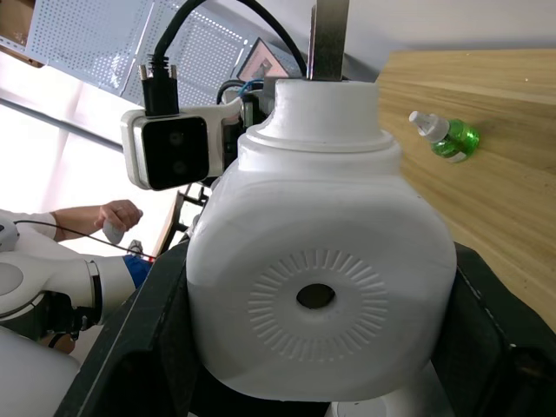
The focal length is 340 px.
Input: Tell me the distance from the viewpoint to pixel (431, 343). Round it. Tell me briefly.
Output: Roughly 8 cm from the viewpoint.
Input: Camera-to-pixel (181, 146) range? Round it. Tell me briefly.
Output: Depth: 20 cm.
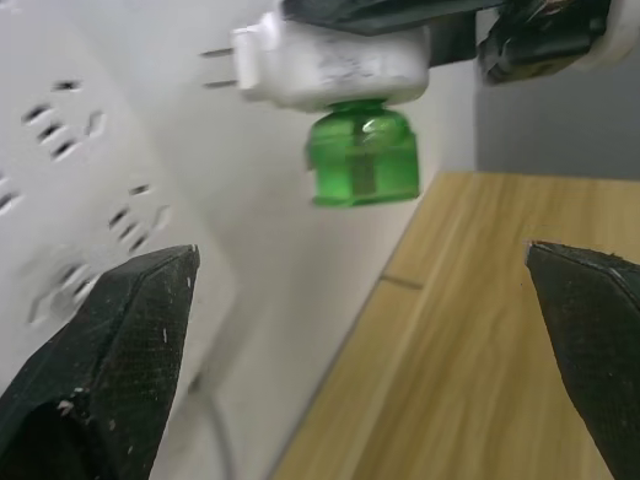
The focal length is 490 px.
Input: Tell me the distance from the viewpoint to pixel (488, 311). Round it. Tell me briefly.
Output: Roughly 43 cm from the viewpoint.
Input: Camera-to-pixel (79, 447) range? Round it. Tell me briefly.
Output: Depth: 6 cm.
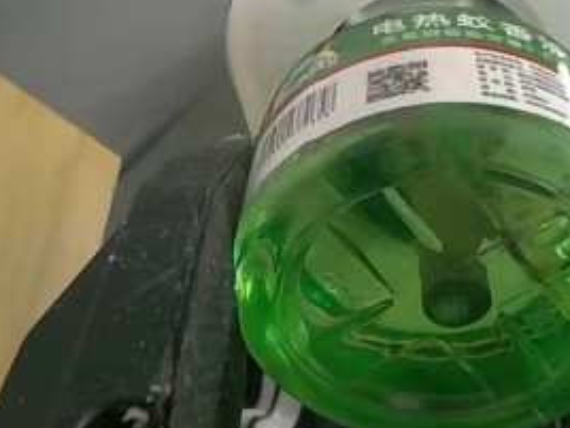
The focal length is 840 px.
Input: Tell me the distance from the viewpoint to pixel (424, 358). Round it. Tell me briefly.
Output: Roughly 9 cm from the viewpoint.
Input: Camera-to-pixel (49, 346) range? Round it. Tell me briefly.
Output: Depth: 7 cm.
